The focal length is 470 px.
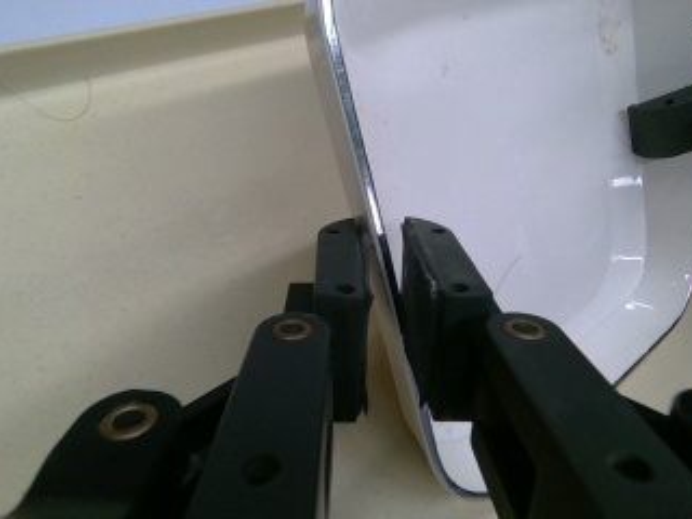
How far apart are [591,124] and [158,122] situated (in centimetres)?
14.8

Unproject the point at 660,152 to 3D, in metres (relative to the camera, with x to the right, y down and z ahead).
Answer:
(0.111, -0.038, 0.163)

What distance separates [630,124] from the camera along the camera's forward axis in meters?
0.166

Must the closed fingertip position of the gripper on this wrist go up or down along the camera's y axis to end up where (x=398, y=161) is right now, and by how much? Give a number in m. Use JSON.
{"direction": "up", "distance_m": 0.032}

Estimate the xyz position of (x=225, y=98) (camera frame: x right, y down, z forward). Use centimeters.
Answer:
(-4.1, -5.6, 16.2)

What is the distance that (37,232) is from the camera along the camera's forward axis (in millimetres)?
121

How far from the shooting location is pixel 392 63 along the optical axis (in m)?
0.121

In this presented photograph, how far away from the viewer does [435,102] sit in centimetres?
13.1

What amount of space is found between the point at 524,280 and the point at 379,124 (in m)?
0.074

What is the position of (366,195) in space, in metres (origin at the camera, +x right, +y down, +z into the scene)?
(0.004, -0.013, 0.098)

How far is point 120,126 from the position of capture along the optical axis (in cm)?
14.3

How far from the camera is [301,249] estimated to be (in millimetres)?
146

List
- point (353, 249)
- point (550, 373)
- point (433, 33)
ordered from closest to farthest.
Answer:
point (550, 373) → point (353, 249) → point (433, 33)

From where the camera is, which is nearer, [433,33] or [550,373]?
[550,373]

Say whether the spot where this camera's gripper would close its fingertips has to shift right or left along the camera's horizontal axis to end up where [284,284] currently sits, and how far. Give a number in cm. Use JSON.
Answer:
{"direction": "left", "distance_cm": 2.9}

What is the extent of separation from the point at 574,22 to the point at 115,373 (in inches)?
6.85

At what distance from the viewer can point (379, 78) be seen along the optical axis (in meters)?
0.119

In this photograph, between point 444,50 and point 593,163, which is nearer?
point 444,50

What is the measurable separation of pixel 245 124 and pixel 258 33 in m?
0.043

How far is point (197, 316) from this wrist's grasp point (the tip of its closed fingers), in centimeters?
5.4

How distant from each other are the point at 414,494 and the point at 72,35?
0.166 metres

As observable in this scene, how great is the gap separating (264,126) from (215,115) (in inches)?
0.66

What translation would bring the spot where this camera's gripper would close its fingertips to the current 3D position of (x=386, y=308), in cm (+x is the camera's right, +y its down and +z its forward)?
(-0.3, 0.4, -1.4)

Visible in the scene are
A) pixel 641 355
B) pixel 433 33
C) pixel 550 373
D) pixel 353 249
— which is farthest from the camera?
pixel 641 355

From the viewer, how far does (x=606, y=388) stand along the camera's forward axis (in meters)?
0.060

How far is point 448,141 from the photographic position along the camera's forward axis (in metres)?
0.134

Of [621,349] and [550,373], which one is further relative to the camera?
[621,349]
